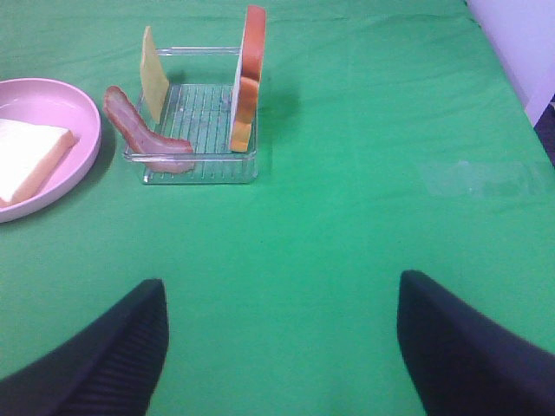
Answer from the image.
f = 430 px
L/R offset to the cheese slice @ (31, 147) from the tips?
A: right 25.0 cm
B: left 25.0 cm
-> B
Is 18 cm more than the distance from the fingertips to the bacon strip @ (141, 139)?
A: Yes
B: No
-> B
How far does the hand have to reach forward to get level with the cheese slice @ (31, 147)?
A: 16.3 cm
B: 34.9 cm
-> B
